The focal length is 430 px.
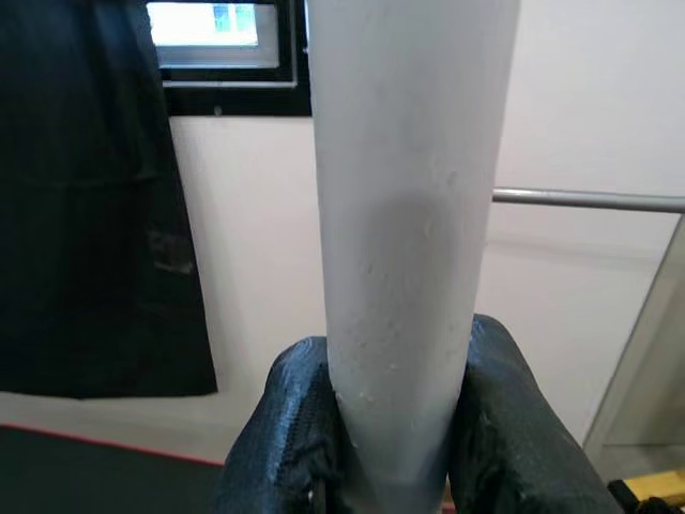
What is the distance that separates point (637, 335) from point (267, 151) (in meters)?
0.72

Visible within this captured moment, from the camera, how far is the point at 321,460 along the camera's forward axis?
2.46 inches

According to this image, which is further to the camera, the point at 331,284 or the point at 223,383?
the point at 223,383

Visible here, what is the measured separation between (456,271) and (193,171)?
1.990 feet

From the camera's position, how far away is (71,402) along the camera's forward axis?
2.838 feet

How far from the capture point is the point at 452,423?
0.235ft

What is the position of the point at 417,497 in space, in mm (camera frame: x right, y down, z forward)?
(14, 44, 78)

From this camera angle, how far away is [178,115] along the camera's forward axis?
1.885ft

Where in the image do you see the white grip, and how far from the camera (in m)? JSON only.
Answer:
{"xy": [401, 215], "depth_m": 0.053}

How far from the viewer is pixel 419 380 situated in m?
0.06

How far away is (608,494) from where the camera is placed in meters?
0.06

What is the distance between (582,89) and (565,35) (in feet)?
0.23

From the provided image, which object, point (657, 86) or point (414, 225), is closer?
point (414, 225)

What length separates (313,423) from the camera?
0.06 meters

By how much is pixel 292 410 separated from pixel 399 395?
16 millimetres

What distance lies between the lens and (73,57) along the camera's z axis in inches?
21.04

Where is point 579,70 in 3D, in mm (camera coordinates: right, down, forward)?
(286, -219, 519)

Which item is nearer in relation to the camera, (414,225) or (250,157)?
(414,225)
